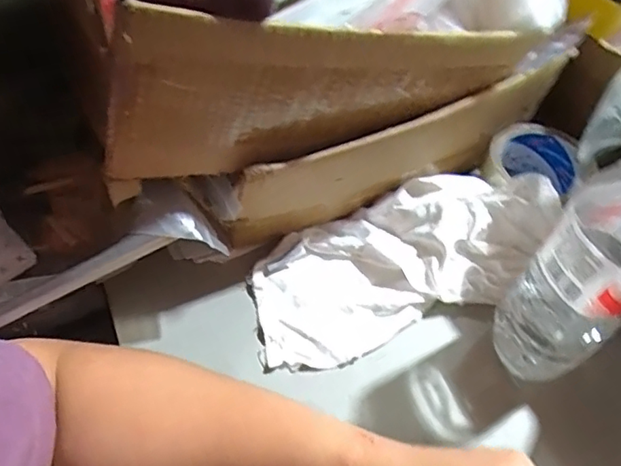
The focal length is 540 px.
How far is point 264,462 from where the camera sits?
11.30 inches

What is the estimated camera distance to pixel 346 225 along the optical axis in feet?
1.54

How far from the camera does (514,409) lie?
1.287 ft

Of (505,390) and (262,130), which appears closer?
(262,130)

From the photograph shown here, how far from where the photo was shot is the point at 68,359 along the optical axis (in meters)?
0.33

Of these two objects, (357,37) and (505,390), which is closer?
(357,37)

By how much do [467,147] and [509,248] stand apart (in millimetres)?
95

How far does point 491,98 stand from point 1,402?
374 mm

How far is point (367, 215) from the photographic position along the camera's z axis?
0.47m

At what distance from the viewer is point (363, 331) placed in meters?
0.42

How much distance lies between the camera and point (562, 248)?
313 mm

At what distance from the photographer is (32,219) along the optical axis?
1.261ft

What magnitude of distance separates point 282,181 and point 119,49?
0.14 m

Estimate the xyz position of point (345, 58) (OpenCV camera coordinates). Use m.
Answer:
(0.020, -0.101, 0.315)

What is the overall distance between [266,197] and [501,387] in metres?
0.22

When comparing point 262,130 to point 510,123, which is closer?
point 262,130

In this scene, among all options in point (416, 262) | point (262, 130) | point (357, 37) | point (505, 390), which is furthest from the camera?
point (416, 262)

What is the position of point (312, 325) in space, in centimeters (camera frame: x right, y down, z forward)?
(0.1, 7.1, 41.9)

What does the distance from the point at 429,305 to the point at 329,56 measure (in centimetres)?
22.0

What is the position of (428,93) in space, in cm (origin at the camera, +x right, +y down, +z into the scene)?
(8.2, -9.7, 37.9)

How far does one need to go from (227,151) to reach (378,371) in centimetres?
19.6

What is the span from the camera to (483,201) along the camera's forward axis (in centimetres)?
44.3

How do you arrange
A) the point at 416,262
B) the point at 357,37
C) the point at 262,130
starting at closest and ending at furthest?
the point at 357,37
the point at 262,130
the point at 416,262
